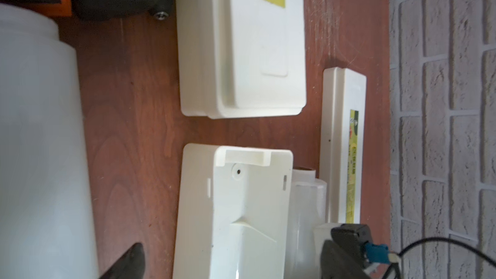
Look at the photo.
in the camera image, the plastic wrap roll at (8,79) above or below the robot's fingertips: above
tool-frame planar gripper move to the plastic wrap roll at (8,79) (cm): 10.8 left, 6.2 up
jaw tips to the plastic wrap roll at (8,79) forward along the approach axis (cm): 3.7
